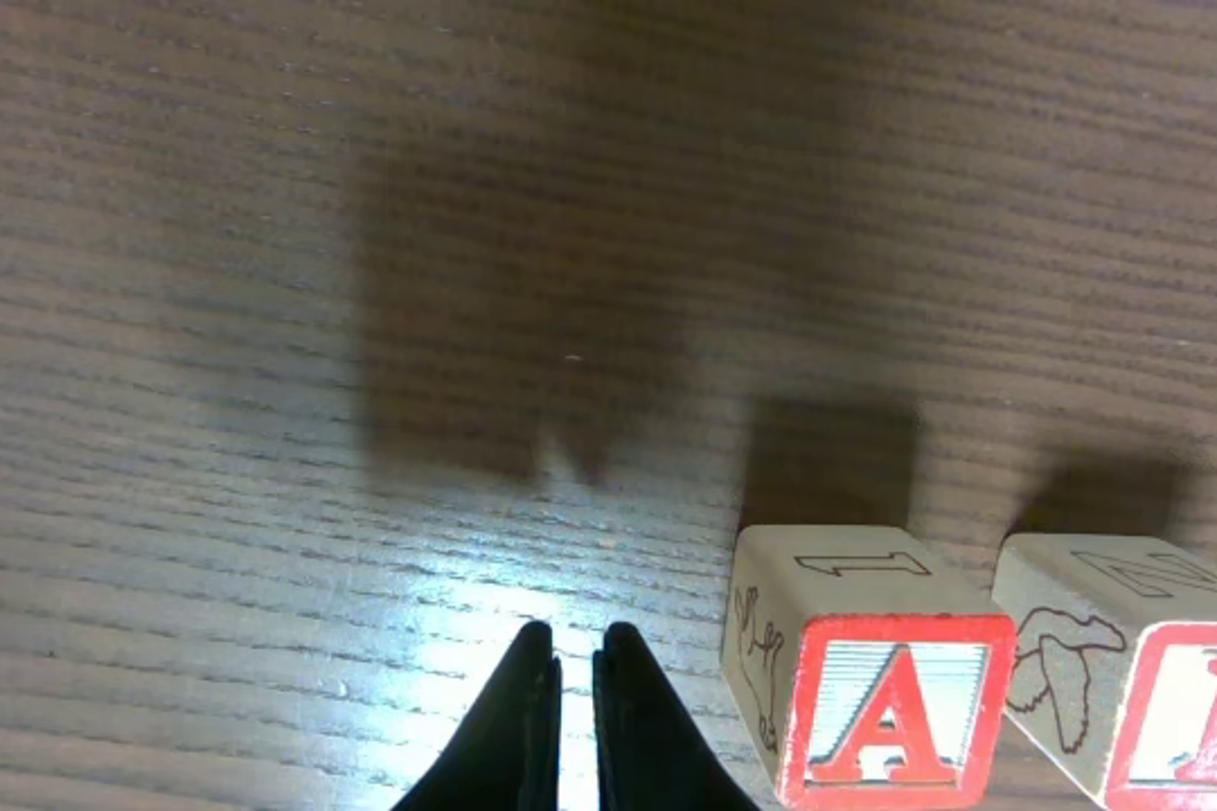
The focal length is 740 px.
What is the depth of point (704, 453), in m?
0.119
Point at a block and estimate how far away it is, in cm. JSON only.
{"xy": [868, 645], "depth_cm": 9.4}
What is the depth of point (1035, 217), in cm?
11.3
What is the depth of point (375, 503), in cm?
11.7
